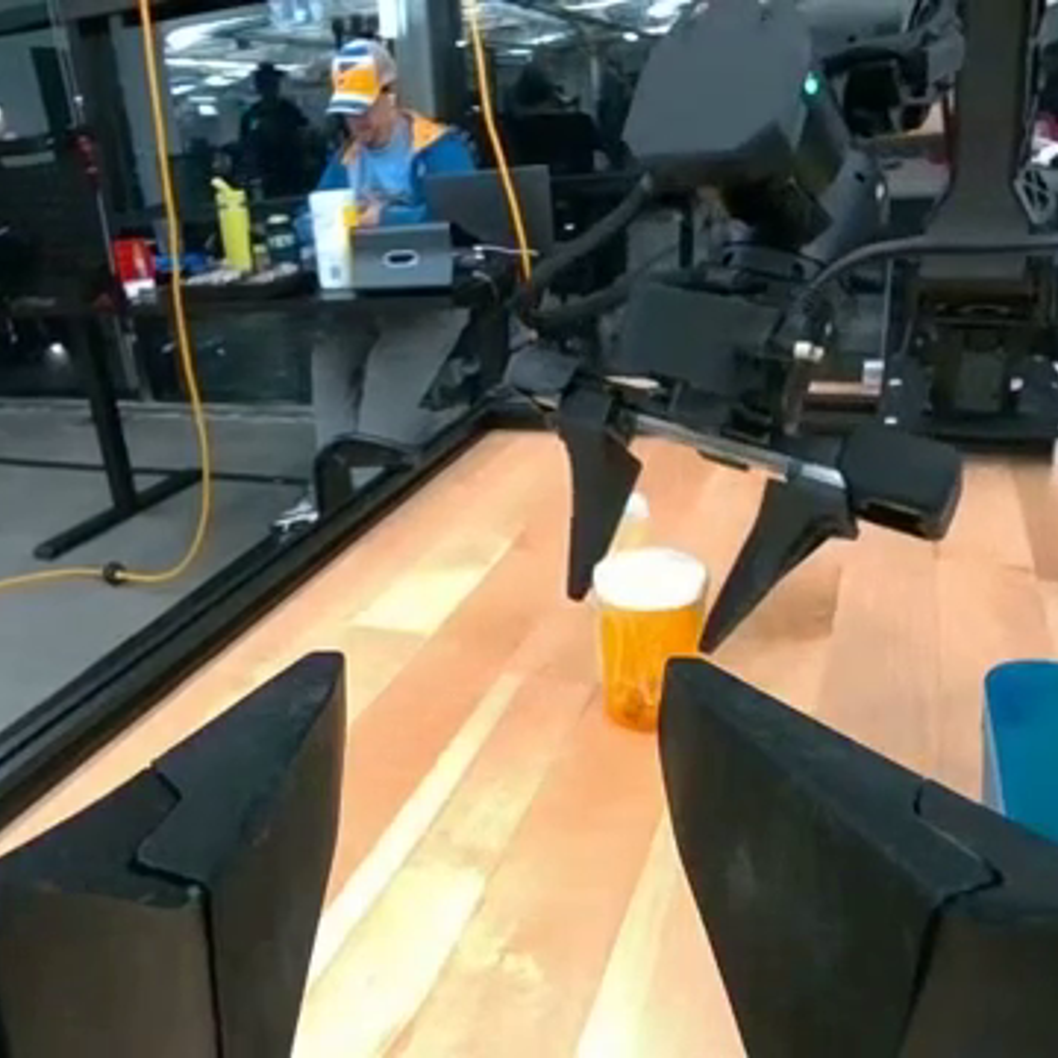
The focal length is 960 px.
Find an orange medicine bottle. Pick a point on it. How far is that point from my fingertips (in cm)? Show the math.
Where the fingertips would meet: pixel (511, 705), depth: about 11.0 cm
Orange medicine bottle: pixel (648, 630), depth: about 38.4 cm
Forward = object depth - fingertip depth = 38.4 - 11.0 = 27.4 cm
Right of the fingertips: about 8.1 cm
Down from the fingertips: about 1.8 cm
Total distance = sqrt(forward^2 + right^2 + down^2) = sqrt(27.4^2 + 8.1^2 + 1.8^2) = 28.6 cm
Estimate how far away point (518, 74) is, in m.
2.984
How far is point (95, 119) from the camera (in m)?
2.688
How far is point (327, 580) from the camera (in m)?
0.561
